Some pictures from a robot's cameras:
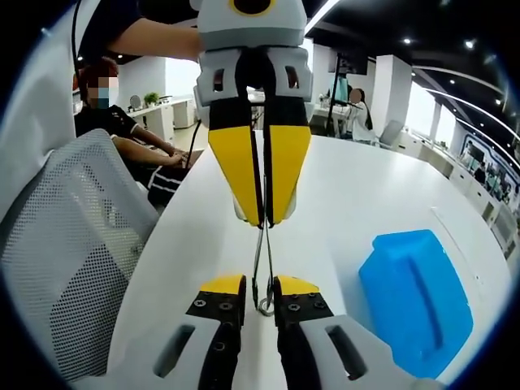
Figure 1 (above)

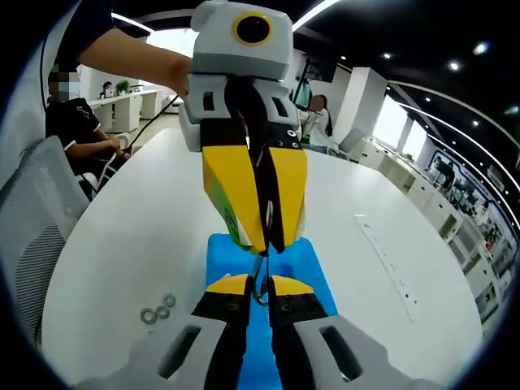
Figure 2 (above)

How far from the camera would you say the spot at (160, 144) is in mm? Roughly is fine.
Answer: I'd estimate 452 millimetres.
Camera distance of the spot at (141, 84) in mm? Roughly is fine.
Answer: Its depth is about 2710 millimetres.
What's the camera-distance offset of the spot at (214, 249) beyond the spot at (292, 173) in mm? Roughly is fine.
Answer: Just about 92 millimetres.
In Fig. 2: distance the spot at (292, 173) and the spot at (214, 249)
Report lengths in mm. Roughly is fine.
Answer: ~130 millimetres
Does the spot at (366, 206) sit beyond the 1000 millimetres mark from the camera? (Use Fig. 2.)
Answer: Nope.
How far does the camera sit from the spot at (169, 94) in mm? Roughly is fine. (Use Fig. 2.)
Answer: That's 3202 millimetres.
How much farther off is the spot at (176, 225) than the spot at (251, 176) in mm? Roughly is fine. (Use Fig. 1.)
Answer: by 131 millimetres
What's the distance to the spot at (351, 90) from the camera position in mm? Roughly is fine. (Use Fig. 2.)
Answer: Roughly 3127 millimetres.
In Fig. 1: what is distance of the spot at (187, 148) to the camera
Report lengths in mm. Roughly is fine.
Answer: Somewhere near 2433 millimetres.
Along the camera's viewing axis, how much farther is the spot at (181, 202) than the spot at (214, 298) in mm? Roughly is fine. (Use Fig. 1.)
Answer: Just about 172 millimetres.
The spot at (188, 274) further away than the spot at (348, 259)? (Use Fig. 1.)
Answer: Nope.
